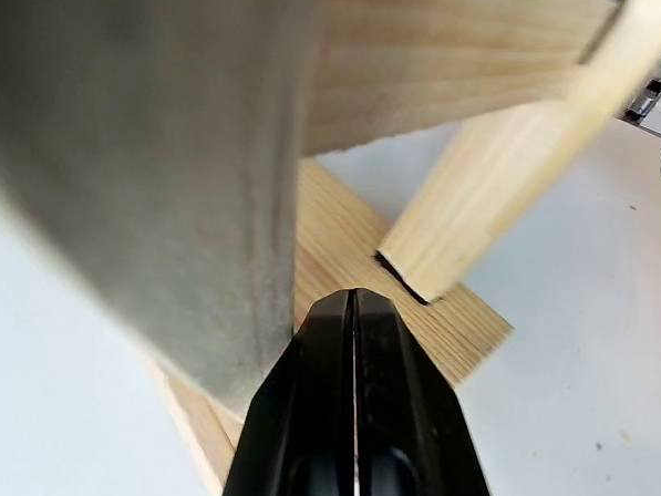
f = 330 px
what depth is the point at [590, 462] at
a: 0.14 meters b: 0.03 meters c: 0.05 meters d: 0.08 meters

a

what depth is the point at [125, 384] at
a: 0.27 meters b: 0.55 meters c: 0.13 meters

c

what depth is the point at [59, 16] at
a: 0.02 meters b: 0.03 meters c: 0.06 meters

b

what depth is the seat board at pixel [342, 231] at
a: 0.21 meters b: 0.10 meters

a

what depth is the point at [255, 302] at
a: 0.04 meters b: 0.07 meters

b

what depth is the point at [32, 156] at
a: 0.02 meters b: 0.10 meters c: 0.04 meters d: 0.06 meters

c

